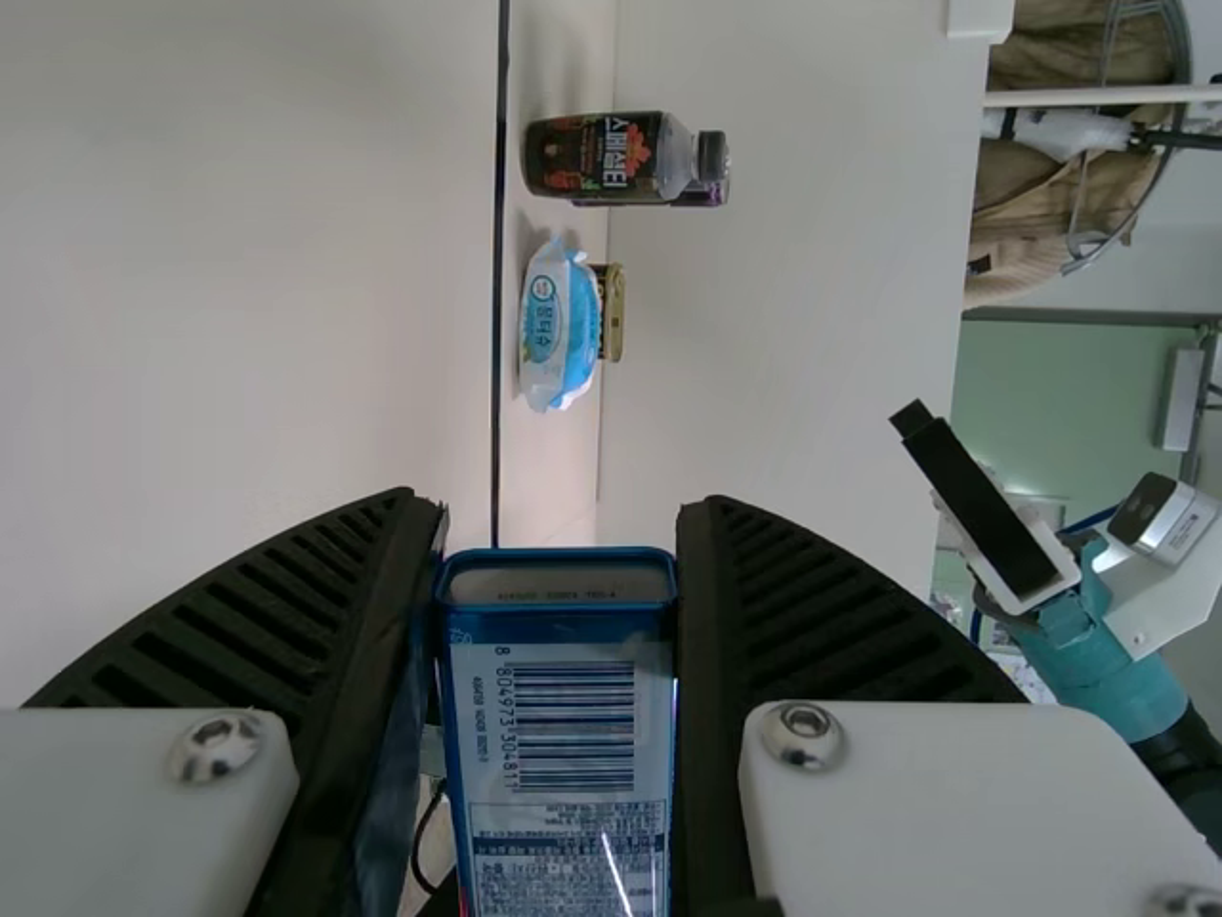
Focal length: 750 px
Tell me how far into the scene the barcode sits, measured from the camera. (Unit: inches) A rough figure will do. Return JSON. Answer: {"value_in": 4}
